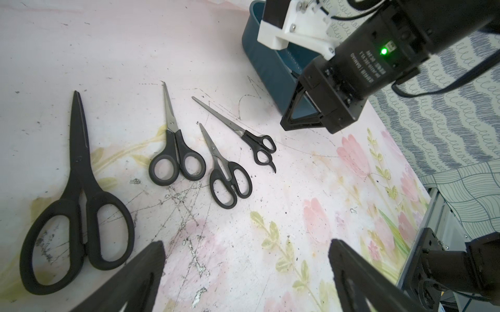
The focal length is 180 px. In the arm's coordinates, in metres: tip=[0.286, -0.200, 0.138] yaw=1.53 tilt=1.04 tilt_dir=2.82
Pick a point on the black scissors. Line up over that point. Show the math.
Black scissors: pixel (65, 207)
Spot straight below the gripper: (199, 254)
Gap right in the picture ~ -0.121 m
Gap up in the picture ~ 0.032 m
Picture right, in the arm's axes = (cos(yaw), sin(yaw)) = (cos(1.53), sin(1.53)) = (0.041, 0.999)
Picture up, in the arm's axes = (-sin(yaw), cos(yaw)) = (-0.999, 0.041)
Move = gap right * picture right + gap up * picture up = -0.121 * (0.041, 0.999) + 0.032 * (-0.999, 0.041) = (-0.037, -0.120) m
New position = tip + move = (0.286, -0.200) + (-0.037, -0.120) = (0.249, -0.320) m
Distance to move = sqrt((-0.037)**2 + (-0.120)**2) = 0.126 m
Lined up before moving (within 0.02 m)? 0.126 >= 0.02, so no
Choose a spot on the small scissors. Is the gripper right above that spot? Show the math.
Small scissors: pixel (167, 154)
Spot straight below the gripper: (199, 254)
Gap right in the picture ~ -0.052 m
Gap up in the picture ~ 0.097 m
Picture right, in the arm's axes = (cos(yaw), sin(yaw)) = (cos(1.53), sin(1.53)) = (0.041, 0.999)
Picture up, in the arm's axes = (-sin(yaw), cos(yaw)) = (-0.999, 0.041)
Move = gap right * picture right + gap up * picture up = -0.052 * (0.041, 0.999) + 0.097 * (-0.999, 0.041) = (-0.099, -0.048) m
New position = tip + move = (0.286, -0.200) + (-0.099, -0.048) = (0.187, -0.248) m
Distance to move = sqrt((-0.099)**2 + (-0.048)**2) = 0.110 m
Lined up (within 0.02 m)? 0.110 >= 0.02, so no
